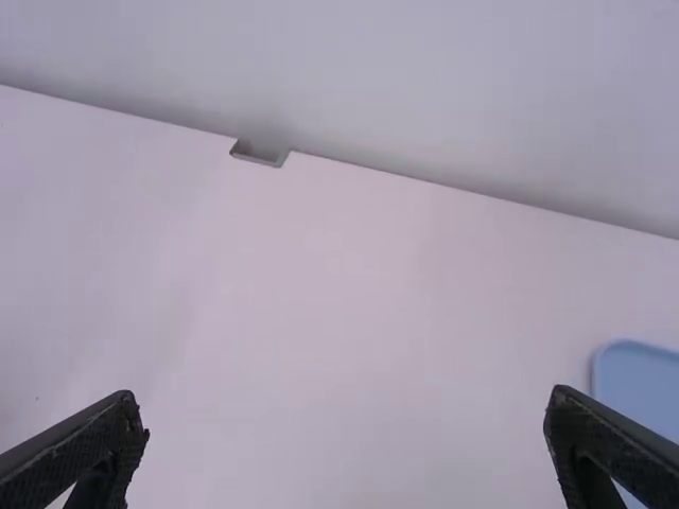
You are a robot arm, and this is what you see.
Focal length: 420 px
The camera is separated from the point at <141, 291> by 0.369 m.
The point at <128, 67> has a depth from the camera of 0.483 m.
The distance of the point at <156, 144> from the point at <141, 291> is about 0.196 m.
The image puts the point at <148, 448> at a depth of 0.297 m.
